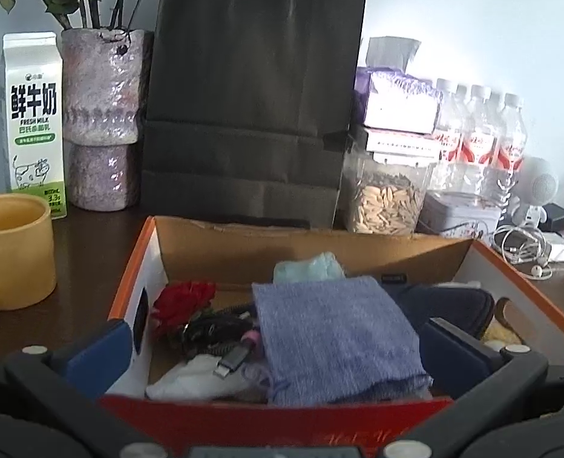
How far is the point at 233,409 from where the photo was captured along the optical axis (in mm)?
200

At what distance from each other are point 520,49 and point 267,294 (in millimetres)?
619

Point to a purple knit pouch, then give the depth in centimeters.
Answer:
(334,334), 26.8 centimeters

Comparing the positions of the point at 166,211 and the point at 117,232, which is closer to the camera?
the point at 117,232

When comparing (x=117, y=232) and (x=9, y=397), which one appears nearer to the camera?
(x=9, y=397)

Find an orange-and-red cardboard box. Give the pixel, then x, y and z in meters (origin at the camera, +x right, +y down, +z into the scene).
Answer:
[528, 292], at (0.217, 0.058, 0.354)

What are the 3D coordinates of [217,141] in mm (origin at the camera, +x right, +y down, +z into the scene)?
(-81, -110, 558)

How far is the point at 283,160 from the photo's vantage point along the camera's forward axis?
570 millimetres

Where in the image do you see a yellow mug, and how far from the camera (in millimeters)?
[2,262], 323 millimeters

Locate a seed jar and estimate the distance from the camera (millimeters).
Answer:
(386, 195), 588 millimeters

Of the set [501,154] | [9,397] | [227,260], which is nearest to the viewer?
[9,397]

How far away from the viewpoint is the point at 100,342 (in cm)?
11.1

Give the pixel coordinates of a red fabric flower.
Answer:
[183, 301]

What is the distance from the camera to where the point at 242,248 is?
1.377 ft

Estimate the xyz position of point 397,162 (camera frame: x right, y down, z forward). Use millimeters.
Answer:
(146, -83, 554)

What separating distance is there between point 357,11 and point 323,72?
8.9 centimetres

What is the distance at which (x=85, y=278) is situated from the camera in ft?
1.38

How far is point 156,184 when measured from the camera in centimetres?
57.0

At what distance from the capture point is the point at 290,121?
554mm

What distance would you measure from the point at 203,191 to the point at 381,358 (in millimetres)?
388

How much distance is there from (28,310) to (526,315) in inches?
17.24

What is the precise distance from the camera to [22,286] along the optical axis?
1.128 ft
